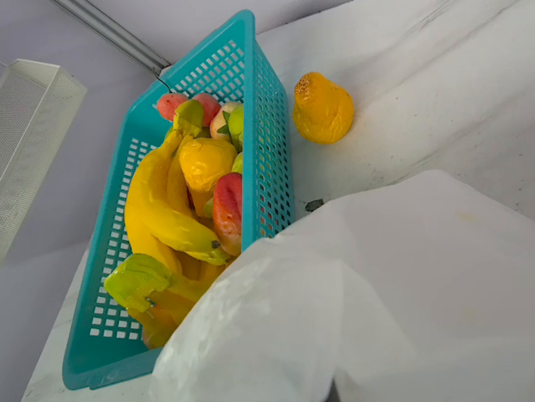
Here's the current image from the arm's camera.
The straight-line distance between the teal basket located at (227, 68) and the yellow pear-shaped fruit located at (325, 103) is 7.4 in.
The camera is separated from the teal basket located at (227, 68) by 20.2 in.
Side to side, the width of the yellow pear-shaped fruit located at (325, 103) is about 2.6 in.
In this image, the depth of the yellow pear-shaped fruit located at (325, 103) is roughly 15.0 in.
